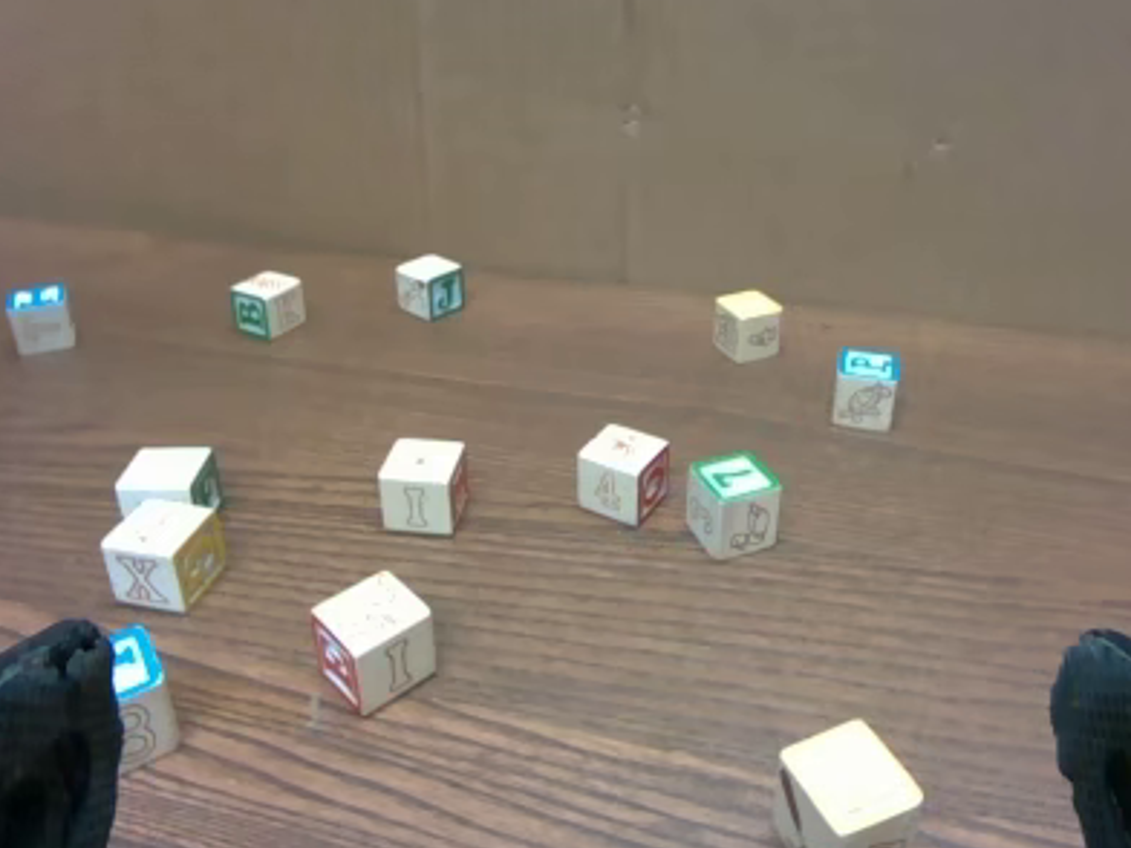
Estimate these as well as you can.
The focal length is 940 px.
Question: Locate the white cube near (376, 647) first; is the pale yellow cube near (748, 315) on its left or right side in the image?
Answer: right

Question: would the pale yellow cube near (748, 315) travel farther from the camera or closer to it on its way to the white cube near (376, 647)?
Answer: closer

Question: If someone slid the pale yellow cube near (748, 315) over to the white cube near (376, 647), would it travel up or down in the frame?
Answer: down

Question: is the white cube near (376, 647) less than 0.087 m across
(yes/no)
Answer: yes

